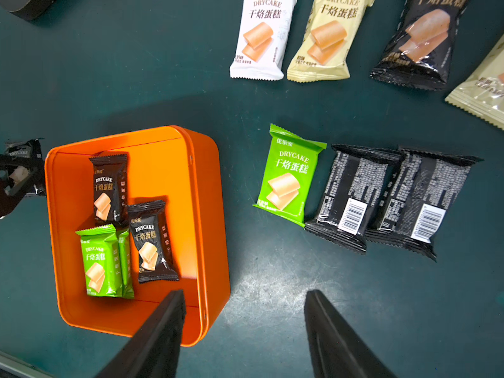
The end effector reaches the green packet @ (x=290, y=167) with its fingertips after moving 0.050 m to the right, 0.015 m up and 0.121 m forward.
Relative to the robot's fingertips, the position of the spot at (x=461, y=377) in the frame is lower.
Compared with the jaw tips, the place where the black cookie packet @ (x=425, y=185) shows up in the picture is higher.
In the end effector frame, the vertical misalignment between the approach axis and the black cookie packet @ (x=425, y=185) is 0.016 m up.
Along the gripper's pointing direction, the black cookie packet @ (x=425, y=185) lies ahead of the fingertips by 0.084 m.
